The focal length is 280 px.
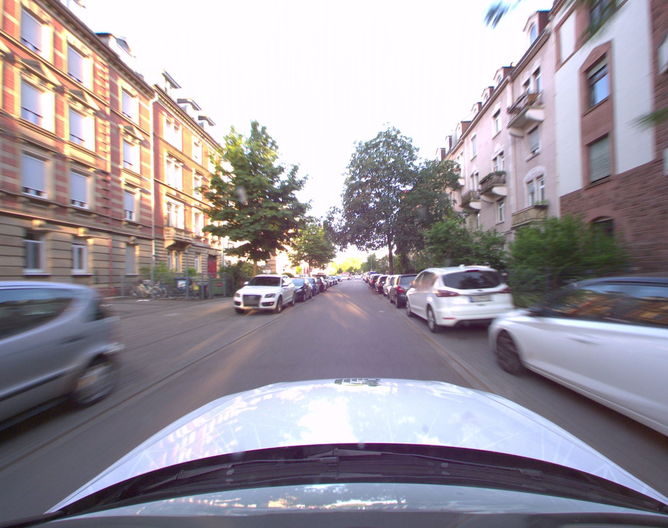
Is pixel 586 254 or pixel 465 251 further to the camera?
pixel 465 251

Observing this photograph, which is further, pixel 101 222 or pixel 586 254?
pixel 101 222

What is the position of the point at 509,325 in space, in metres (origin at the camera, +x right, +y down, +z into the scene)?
(2.57, 0.88, 3.92)

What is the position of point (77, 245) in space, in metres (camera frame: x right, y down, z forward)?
(-14.44, -1.01, 17.20)

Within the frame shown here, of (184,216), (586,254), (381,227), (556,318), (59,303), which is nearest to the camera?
(556,318)

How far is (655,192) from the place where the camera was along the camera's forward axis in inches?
396

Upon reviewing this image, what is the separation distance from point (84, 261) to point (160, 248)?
6.14 metres

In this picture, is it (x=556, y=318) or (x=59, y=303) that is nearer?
(x=556, y=318)

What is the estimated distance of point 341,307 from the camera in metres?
13.5

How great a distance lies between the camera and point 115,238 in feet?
63.0

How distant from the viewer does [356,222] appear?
2556cm

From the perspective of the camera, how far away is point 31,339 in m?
3.08

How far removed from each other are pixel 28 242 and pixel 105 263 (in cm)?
376

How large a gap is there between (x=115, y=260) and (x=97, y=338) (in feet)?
61.4

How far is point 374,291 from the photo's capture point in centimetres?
2634

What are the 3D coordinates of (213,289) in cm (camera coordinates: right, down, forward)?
(-842, 181, 2078)

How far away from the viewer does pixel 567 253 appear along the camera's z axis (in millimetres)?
9860

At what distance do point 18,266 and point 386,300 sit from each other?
17845 mm

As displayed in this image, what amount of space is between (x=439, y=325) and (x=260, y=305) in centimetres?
733

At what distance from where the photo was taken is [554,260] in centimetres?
1056

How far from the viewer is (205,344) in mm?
6921

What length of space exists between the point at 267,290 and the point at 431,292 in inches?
287

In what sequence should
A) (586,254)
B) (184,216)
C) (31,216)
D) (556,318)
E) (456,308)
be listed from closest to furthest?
(556,318), (456,308), (586,254), (31,216), (184,216)
